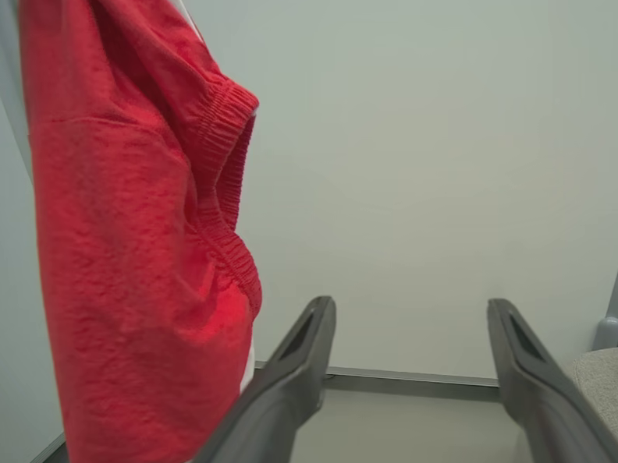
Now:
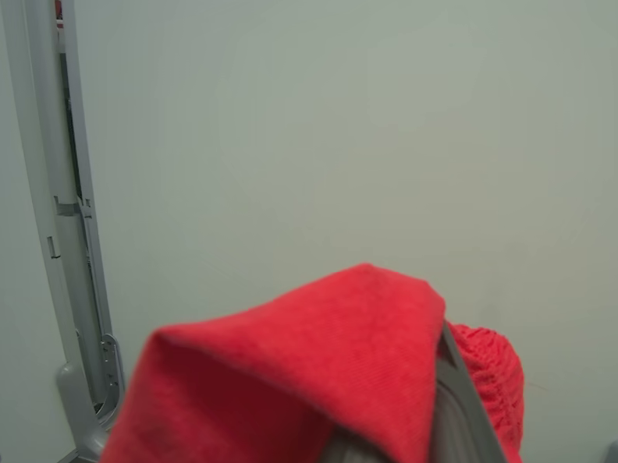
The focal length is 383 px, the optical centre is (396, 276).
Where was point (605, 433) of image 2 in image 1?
[593, 314]
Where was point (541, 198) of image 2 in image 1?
[512, 92]
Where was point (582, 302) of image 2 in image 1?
[560, 190]
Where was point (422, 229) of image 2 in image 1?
[402, 139]
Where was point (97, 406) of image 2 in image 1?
hidden
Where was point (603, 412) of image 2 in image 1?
[589, 294]
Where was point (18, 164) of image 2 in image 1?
[2, 121]
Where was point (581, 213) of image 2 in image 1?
[552, 102]
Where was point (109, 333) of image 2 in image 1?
hidden
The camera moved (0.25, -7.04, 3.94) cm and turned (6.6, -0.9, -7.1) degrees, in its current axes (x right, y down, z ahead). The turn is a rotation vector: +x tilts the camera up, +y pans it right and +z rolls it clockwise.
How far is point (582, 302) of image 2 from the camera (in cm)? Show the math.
Match in image 1: (560, 190)
Lens distortion: small
With the camera's turn undone = (560, 190) rotated by (-6.6, 0.9, 7.1) degrees = (571, 256)
Disparity in y = 256 - 302 = -46 px
Pixels from centre = 256 - 276 = -20 px
Depth = (focal length * move down - pixels from centre * move ahead) / disparity = (383 * (-7.04) - (-20) * 3.94) / (-46) = (-2696.32 - (-78.8)) / (-46) = -2617.52 / (-46) = 56.9 cm
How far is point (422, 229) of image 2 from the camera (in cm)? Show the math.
Match in image 1: (402, 139)
Lens distortion: small
With the camera's turn undone = (402, 139) rotated by (-6.6, 0.9, 7.1) degrees = (421, 189)
Disparity in y = 189 - 229 = -40 px
Pixels from centre = 189 - 276 = -87 px
Depth = (focal length * move down - pixels from centre * move ahead) / disparity = (383 * (-7.04) - (-87) * 3.94) / (-40) = (-2696.32 - (-342.78)) / (-40) = -2353.54 / (-40) = 58.8 cm
